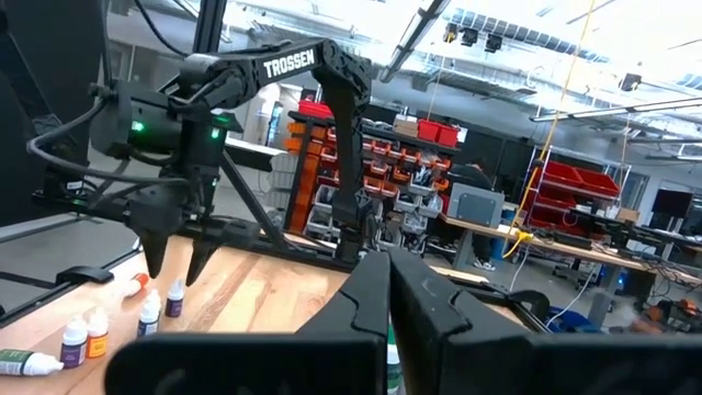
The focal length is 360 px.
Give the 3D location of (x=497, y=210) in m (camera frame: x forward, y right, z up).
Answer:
(2.296, 0.941, -0.070)

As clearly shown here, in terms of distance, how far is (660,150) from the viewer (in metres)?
4.515

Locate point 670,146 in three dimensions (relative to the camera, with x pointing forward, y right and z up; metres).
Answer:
(4.498, 4.078, 0.677)

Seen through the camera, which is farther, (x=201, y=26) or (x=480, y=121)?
(x=480, y=121)

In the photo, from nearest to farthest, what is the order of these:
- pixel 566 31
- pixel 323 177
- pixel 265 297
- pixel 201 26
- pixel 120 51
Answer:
pixel 265 297, pixel 201 26, pixel 323 177, pixel 566 31, pixel 120 51

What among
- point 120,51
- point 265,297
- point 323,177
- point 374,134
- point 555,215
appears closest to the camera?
point 265,297

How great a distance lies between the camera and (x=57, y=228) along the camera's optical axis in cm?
245.0

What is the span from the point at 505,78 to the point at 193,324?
5.023 m

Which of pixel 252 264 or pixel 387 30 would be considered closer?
pixel 252 264

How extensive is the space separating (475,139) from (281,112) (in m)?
2.496

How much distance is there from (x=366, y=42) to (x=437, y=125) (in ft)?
9.262

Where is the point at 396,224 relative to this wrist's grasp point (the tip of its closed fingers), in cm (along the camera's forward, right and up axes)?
(221.3, 27.8, -14.5)

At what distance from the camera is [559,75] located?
4.414m

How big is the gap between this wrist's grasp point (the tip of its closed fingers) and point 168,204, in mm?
312

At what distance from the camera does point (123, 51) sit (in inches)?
173.40

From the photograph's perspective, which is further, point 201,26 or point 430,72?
point 430,72

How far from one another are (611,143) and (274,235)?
17.610 ft

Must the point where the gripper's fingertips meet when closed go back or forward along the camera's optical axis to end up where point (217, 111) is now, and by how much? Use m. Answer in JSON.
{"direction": "forward", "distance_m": 0.292}

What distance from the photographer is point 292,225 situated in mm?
2640

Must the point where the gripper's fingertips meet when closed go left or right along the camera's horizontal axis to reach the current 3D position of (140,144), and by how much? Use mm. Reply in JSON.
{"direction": "left", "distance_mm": 219}

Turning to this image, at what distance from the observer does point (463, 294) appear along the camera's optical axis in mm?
71

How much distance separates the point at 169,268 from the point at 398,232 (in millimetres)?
1847

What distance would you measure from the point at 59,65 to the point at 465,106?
423.5cm

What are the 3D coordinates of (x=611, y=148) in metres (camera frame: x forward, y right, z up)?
(4.642, 3.425, 0.669)

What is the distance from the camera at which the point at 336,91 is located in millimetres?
590

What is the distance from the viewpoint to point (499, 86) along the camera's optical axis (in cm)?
462.3

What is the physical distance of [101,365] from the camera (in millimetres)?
339
